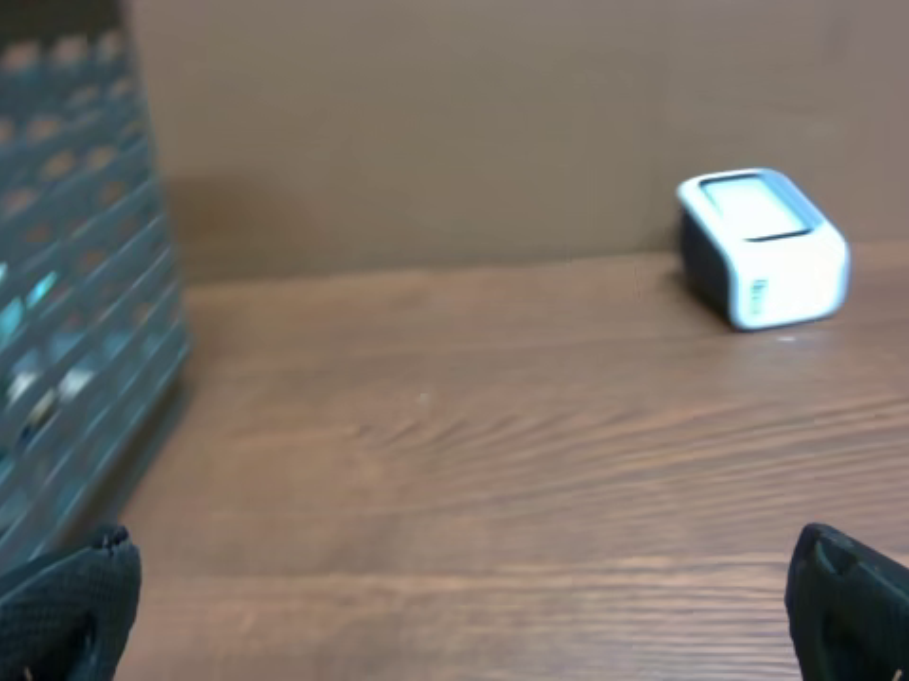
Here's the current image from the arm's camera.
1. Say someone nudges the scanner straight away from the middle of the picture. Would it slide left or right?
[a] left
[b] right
[b] right
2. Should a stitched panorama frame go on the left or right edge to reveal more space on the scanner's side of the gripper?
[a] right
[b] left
[a] right
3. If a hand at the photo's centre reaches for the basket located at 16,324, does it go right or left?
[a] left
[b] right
[a] left
